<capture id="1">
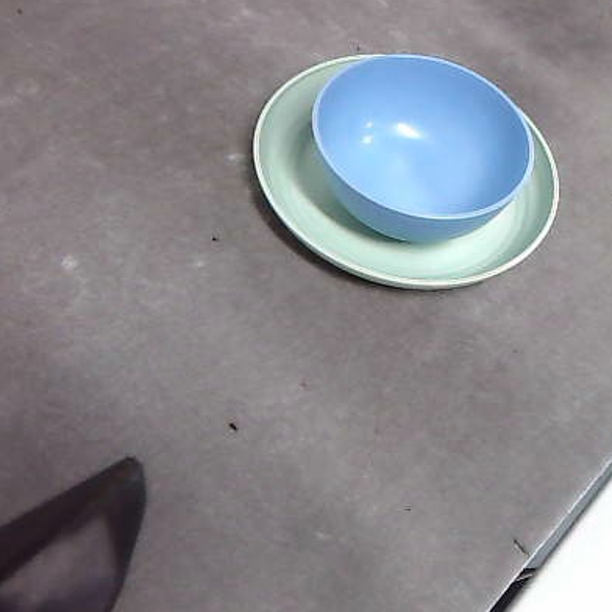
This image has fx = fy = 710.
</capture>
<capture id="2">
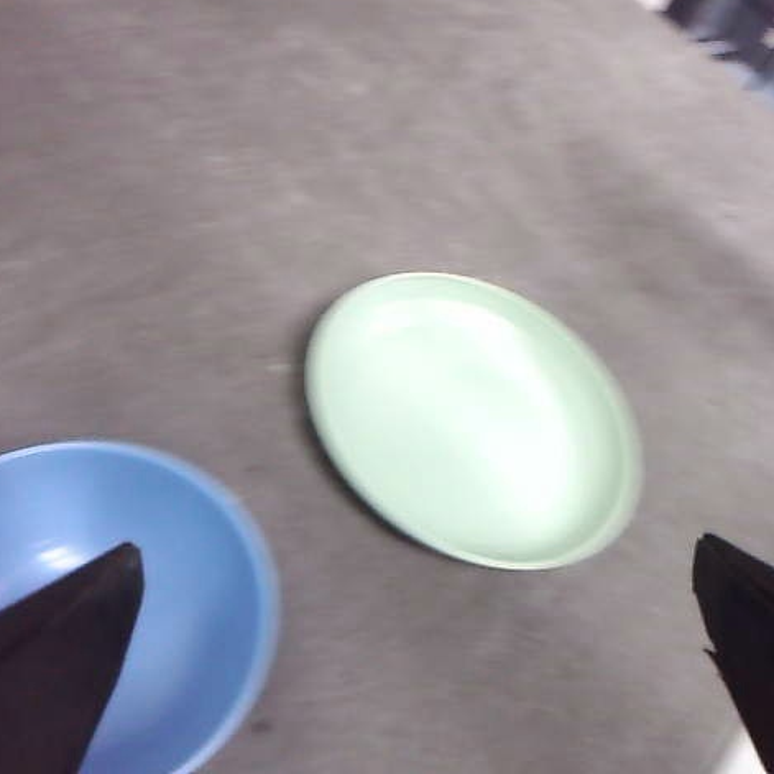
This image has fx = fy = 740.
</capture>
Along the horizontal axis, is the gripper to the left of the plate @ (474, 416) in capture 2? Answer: yes
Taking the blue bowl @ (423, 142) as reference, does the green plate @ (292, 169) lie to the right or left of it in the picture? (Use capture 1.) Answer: left
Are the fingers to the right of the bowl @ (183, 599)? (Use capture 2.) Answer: yes
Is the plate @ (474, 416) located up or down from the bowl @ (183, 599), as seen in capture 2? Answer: up
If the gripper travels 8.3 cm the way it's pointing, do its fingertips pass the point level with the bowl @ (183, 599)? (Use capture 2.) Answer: no
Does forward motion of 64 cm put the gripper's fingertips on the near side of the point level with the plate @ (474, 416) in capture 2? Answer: no
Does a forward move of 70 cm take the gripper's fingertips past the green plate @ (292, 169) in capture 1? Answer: yes
